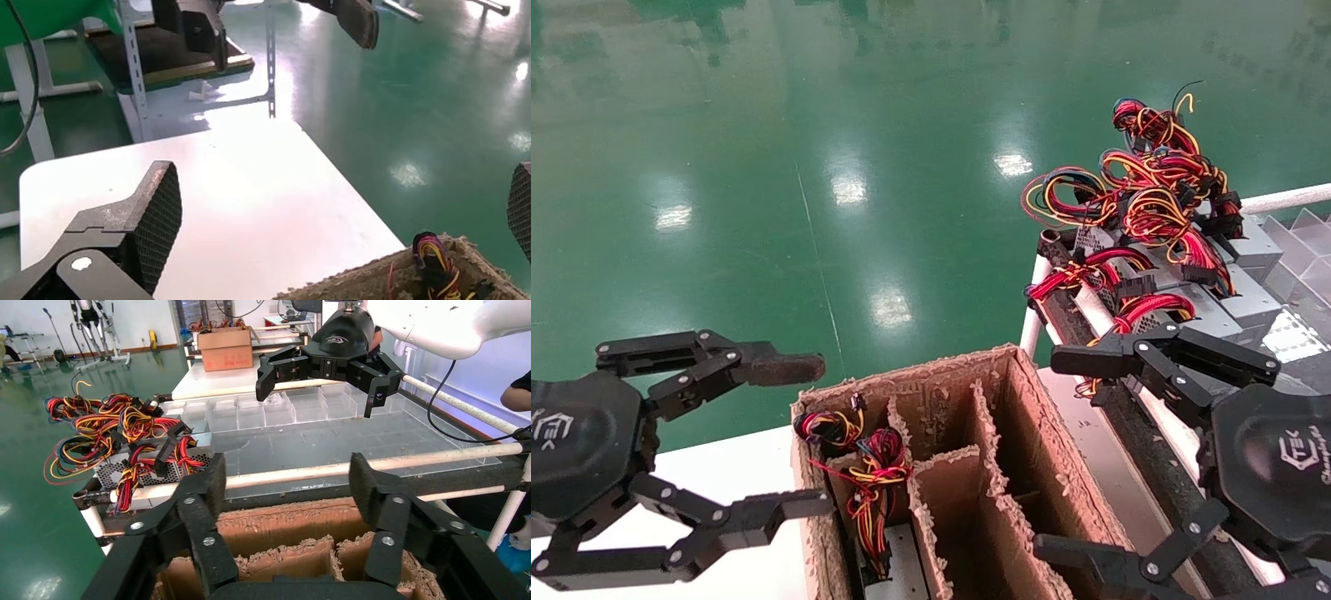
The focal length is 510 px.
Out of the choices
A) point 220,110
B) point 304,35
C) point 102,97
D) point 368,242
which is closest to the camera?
point 368,242

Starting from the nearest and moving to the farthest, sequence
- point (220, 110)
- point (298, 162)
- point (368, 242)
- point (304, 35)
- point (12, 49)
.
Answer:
point (368, 242) → point (298, 162) → point (12, 49) → point (220, 110) → point (304, 35)

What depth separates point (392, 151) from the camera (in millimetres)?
2134

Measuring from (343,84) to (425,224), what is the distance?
1078 mm

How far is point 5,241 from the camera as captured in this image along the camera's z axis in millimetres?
1726

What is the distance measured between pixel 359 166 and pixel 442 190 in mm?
344

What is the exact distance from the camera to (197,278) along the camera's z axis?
31.56 inches

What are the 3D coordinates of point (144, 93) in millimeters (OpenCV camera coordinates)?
(-386, -182, 1667)

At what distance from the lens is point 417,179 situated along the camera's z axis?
1970mm

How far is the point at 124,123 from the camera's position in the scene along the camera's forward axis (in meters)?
2.293

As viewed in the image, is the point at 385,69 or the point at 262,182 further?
the point at 385,69

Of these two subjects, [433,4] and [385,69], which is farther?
[433,4]

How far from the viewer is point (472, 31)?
10.660ft

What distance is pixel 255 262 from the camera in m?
0.824

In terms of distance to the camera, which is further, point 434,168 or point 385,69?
point 385,69

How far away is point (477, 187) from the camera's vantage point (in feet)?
6.311

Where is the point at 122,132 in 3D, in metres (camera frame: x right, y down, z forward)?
(-0.608, -0.078, 2.233)

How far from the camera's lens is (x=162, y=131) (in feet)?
5.907

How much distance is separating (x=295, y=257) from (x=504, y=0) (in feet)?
12.142

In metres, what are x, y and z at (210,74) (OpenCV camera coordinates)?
(-0.200, -0.281, 1.895)

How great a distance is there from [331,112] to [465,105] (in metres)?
0.686

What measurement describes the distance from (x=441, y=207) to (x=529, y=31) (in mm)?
2076

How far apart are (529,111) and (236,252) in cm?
210.1
